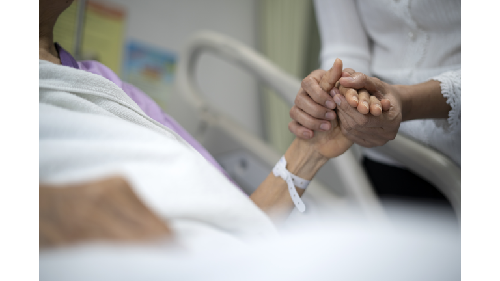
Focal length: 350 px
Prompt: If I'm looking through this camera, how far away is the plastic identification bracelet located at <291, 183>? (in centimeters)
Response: Around 54 centimeters

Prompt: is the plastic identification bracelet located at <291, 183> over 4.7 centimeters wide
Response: No

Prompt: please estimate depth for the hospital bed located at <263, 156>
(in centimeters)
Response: Around 78 centimeters

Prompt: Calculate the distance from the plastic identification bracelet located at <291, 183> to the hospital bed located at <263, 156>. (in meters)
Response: Around 0.24 meters

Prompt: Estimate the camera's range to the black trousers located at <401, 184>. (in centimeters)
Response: Around 65 centimeters

